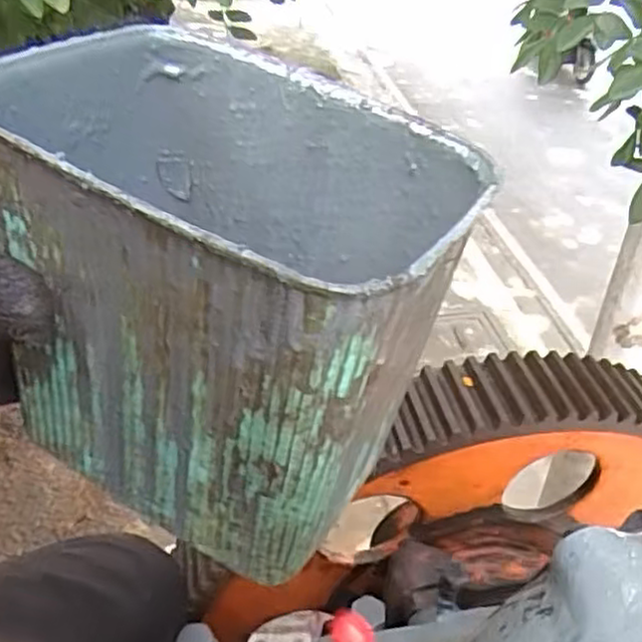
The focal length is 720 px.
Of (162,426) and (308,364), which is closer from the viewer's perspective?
(308,364)

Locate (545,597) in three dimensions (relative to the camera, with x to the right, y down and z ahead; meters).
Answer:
(0.094, 0.115, 0.296)

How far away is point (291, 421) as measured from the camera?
21.7 centimetres

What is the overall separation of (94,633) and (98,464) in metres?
0.367

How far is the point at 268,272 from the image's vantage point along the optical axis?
180mm

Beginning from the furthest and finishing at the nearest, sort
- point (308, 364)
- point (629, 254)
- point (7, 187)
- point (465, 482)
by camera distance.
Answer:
point (629, 254), point (465, 482), point (7, 187), point (308, 364)

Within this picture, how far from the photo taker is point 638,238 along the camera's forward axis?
42.00 inches

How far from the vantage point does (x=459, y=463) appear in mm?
801

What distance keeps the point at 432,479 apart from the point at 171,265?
0.659 meters

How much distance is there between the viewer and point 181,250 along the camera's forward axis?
195 mm

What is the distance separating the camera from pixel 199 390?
23.0 centimetres

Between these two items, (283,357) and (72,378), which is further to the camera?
(72,378)

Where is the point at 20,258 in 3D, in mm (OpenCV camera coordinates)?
(-99, -21, 244)

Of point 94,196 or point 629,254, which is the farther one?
point 629,254

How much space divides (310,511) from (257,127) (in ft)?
0.507

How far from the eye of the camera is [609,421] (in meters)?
0.739

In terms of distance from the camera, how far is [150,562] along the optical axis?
2.209 feet

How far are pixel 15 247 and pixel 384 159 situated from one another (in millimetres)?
136

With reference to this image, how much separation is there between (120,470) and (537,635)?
0.179 meters

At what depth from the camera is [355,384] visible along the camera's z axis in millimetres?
212

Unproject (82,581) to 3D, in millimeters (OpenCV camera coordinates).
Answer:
(-193, 212, 604)

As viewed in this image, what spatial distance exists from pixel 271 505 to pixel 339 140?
142mm

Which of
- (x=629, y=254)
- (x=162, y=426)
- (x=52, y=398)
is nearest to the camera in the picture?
(x=162, y=426)
